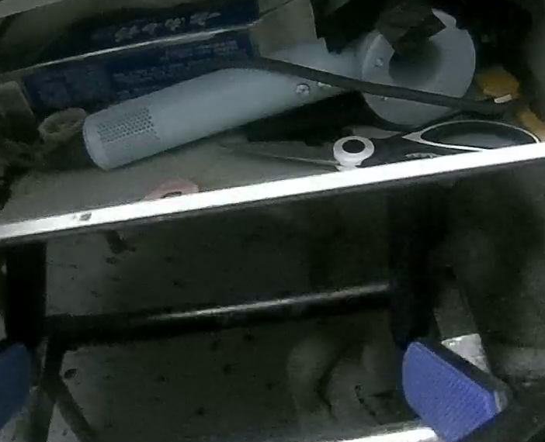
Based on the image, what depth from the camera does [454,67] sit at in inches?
12.92

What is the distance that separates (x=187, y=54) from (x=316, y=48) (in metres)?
0.083

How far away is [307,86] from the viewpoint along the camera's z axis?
0.341 m

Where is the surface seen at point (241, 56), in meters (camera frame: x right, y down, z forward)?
(-0.019, -0.103, 0.350)

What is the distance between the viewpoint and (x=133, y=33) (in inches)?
14.44

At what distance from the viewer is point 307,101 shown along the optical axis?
1.147ft

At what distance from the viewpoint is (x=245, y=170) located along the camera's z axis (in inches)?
13.51

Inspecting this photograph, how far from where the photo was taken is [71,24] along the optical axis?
39.1 centimetres

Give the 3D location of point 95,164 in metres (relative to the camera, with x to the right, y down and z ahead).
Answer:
(-0.115, -0.037, 0.363)

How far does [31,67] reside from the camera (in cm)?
37.0

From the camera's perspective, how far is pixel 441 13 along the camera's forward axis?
0.309 m

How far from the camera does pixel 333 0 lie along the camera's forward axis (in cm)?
35.7

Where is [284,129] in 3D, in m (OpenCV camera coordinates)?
(0.008, -0.057, 0.355)
